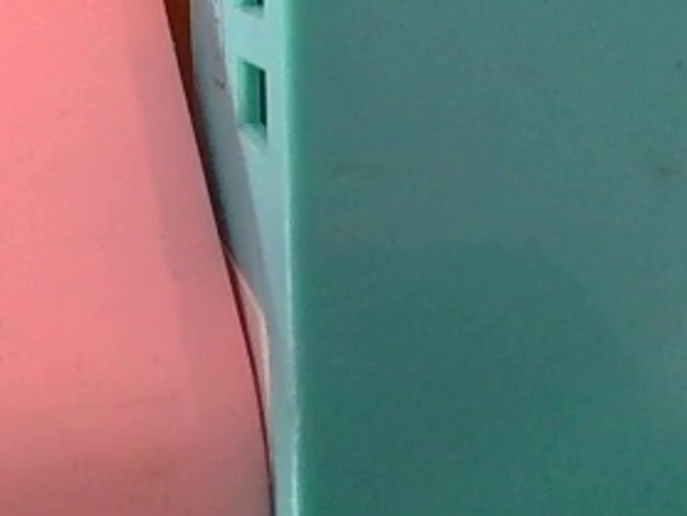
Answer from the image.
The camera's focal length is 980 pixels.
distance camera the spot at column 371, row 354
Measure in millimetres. Its depth is about 64 millimetres.
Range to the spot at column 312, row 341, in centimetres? Approximately 6.4 centimetres.
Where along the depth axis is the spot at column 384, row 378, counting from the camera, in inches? Approximately 2.6 inches.
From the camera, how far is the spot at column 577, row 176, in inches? I'd say 2.5 inches.
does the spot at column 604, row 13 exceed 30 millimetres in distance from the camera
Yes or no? Yes.
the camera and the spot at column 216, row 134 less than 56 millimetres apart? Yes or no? No.
